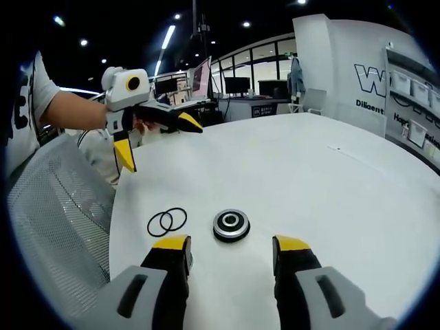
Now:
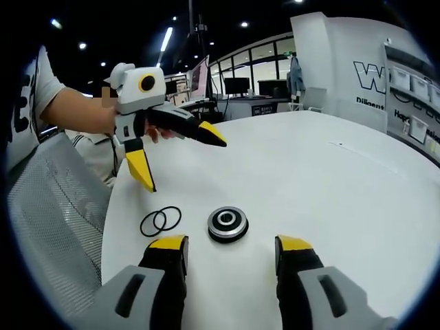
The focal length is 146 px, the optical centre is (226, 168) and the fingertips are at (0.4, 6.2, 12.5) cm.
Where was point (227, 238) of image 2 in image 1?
[231, 238]
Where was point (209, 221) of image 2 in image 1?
[214, 222]
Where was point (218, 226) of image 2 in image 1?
[222, 227]
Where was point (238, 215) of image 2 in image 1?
[241, 217]
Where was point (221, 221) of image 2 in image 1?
[226, 222]
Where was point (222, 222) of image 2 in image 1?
[226, 223]
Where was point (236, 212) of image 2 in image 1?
[239, 215]
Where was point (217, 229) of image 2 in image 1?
[222, 229]
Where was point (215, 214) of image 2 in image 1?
[220, 216]
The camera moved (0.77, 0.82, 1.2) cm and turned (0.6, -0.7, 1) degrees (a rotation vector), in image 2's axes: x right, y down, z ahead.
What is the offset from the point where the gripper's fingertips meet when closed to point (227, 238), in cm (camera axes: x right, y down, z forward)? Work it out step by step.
In image 1: (231, 238)
Lens distortion: small
Without the rotation = (231, 238) rotated by (-0.6, 0.7, -1) degrees = (234, 240)
Disparity in x = 234 - 227 = 7 px, too small to triangulate
Estimated depth: about 13.4 cm
Right of the camera: about 0.1 cm
Down from the camera: about 6.9 cm
From the fingertips = (right, down, depth) - fingertips = (0.1, 6.9, 13.4) - (0.4, 6.2, 12.5) = (-0.3, 0.7, 0.9) cm
Between the fingers? maybe
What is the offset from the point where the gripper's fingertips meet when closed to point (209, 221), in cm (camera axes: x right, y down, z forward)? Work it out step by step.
In image 1: (214, 222)
Lens distortion: small
Without the rotation = (214, 222) rotated by (-0.6, 0.7, -1) degrees = (217, 224)
Disparity in x = 217 - 209 = 8 px, too small to triangulate
Estimated depth: about 15.0 cm
Right of the camera: about -1.8 cm
Down from the camera: about 5.7 cm
From the fingertips = (right, down, depth) - fingertips = (-1.8, 5.7, 15.0) - (0.4, 6.2, 12.5) = (-2.2, -0.5, 2.5) cm
Between the fingers? no
